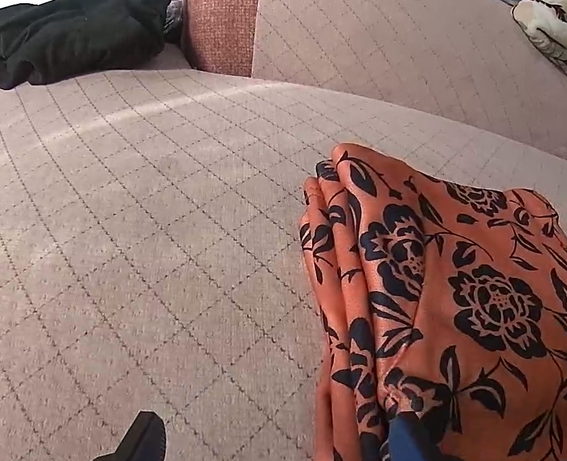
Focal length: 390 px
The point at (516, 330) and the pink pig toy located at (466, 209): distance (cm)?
I can't answer that: there isn't a pink pig toy in the photo.
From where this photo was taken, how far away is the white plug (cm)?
I can't tell, because I don't see any white plug.
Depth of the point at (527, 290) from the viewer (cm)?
22.2 centimetres
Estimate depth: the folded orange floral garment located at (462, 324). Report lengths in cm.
18.7 centimetres
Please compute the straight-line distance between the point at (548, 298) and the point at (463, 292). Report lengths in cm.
8.3 centimetres
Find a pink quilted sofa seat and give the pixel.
(52, 260)
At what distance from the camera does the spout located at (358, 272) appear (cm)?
I'd need a view that shows the spout, and this one doesn't.
